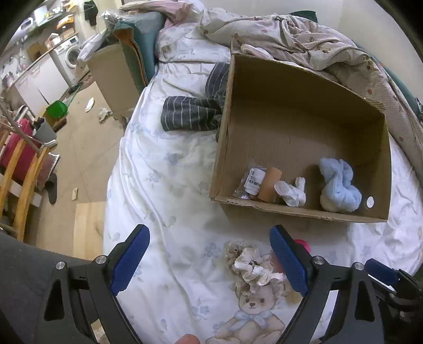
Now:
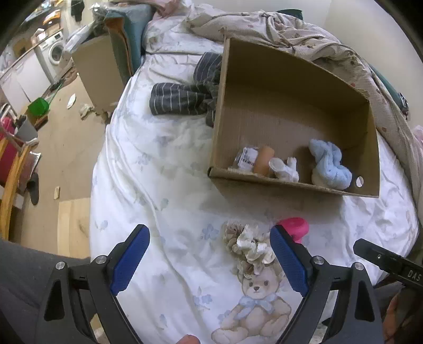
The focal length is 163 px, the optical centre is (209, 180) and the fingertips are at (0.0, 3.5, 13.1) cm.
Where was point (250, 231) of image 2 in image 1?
[247, 255]
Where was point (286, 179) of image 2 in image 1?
[292, 202]
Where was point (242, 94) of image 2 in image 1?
[251, 109]
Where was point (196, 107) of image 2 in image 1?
[207, 122]
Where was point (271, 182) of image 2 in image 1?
[272, 210]
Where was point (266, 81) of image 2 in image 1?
[276, 96]
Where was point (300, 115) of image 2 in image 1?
[312, 131]
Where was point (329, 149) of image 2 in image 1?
[339, 169]
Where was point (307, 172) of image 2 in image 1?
[316, 192]
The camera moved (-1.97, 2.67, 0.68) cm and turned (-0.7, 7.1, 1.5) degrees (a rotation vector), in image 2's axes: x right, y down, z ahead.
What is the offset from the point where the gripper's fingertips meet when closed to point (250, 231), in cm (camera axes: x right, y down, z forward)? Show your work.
In image 1: (247, 255)
Lens distortion: too large to triangulate
Estimated depth ~ 17.1 cm
Right of the camera ~ 4.5 cm
Down from the camera ~ 5.8 cm
Offset = (right, down, depth) - fingertips = (4.5, 5.8, 17.1) - (0.0, 3.5, 13.1) = (4.5, 2.3, 4.0) cm
Between the fingers? no
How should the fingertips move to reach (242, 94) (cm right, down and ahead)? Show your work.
In image 1: (251, 109)
Lens distortion: too large to triangulate
Estimated depth ~ 25.6 cm
Right of the camera ~ 5.9 cm
Down from the camera ~ -15.2 cm
Offset = (right, down, depth) - fingertips = (5.9, -15.2, 25.6) - (0.0, 3.5, 13.1) = (5.9, -18.7, 12.5) cm
Between the fingers? no
